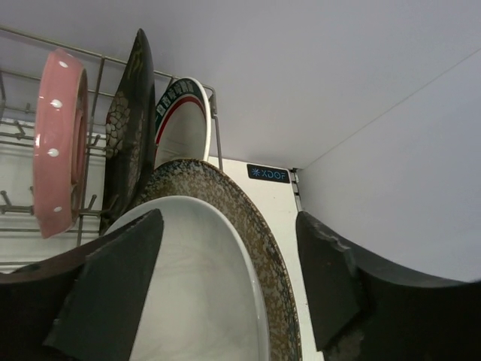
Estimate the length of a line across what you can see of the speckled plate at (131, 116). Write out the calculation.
Actual size ≈ 19.0 cm
Opposite edges: (126, 210), (136, 36)
Apparent size = √((136 - 126)² + (210 - 36)²) = 174 px
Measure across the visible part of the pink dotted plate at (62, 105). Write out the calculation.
Actual size ≈ 17.3 cm
Opposite edges: (55, 234), (64, 51)
Apparent size = √((64 - 55)² + (234 - 51)²) = 183 px
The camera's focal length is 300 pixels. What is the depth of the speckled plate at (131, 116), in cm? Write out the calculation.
Depth = focal length × actual size / apparent size = 300 × 19.0 / 174 = 32.8 cm
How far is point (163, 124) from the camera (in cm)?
43.4
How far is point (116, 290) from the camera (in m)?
0.095
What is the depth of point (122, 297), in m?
0.100
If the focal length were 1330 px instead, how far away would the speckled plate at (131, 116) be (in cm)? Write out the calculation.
Depth = focal length × actual size / apparent size = 1330 × 19.0 / 174 = 145.2 cm
